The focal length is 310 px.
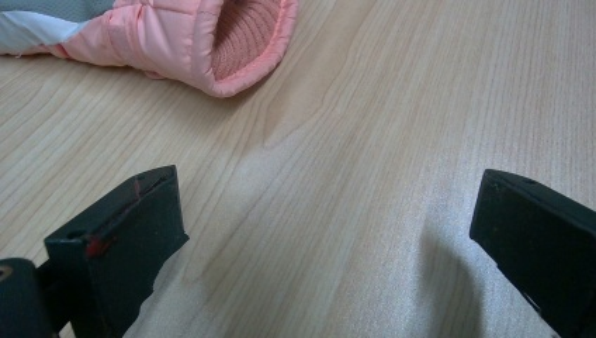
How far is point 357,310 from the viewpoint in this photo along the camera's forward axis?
9.5 cm

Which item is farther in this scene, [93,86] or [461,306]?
[93,86]

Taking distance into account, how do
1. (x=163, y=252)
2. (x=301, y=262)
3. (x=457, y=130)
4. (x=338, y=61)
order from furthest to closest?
(x=338, y=61)
(x=457, y=130)
(x=301, y=262)
(x=163, y=252)

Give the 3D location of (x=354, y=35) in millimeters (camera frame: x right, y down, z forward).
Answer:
(30, -71, 163)

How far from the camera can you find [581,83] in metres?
0.135

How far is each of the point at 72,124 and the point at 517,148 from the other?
19.8cm

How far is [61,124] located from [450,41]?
197 mm

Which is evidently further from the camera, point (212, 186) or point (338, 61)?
point (338, 61)

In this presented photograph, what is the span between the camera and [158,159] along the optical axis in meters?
0.130

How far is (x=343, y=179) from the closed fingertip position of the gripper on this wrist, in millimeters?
10

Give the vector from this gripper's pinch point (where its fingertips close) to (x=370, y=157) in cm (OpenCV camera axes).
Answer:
(2.0, -1.2, 1.0)

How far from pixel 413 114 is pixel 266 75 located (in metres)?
0.073

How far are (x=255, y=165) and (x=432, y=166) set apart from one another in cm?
7.0

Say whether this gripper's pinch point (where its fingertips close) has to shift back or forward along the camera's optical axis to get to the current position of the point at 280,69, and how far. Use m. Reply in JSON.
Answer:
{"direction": "forward", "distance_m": 0.040}

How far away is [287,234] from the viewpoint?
10.9cm

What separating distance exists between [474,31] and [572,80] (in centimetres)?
5.0

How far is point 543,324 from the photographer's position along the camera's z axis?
9.0 cm

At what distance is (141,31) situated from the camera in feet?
0.412

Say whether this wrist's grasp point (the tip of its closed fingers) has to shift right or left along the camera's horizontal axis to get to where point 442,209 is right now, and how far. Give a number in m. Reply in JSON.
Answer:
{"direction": "right", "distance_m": 0.043}

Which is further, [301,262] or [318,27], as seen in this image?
[318,27]

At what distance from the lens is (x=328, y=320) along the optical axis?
0.094 m

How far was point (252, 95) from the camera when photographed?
14.6 centimetres

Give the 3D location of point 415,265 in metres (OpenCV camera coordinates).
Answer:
(0.039, 0.032, 0.101)

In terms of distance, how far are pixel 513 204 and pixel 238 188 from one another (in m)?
0.089

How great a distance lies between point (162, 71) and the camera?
0.135 m

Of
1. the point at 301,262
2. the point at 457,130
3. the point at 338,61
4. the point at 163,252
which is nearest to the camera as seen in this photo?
the point at 163,252

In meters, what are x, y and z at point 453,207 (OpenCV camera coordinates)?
(0.056, 0.014, 0.110)
